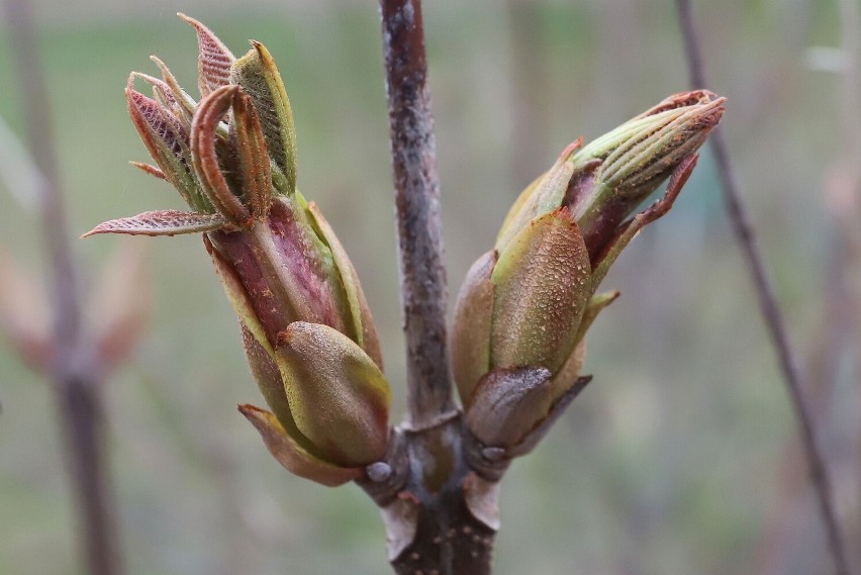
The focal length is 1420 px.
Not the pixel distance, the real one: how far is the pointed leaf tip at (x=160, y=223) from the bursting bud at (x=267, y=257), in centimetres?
About 0.8 cm.
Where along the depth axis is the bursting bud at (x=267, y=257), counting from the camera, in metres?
About 0.095 m.
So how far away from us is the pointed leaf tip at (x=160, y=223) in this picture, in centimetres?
About 9.1 cm.
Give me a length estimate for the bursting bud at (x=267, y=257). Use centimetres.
About 3.2 cm.
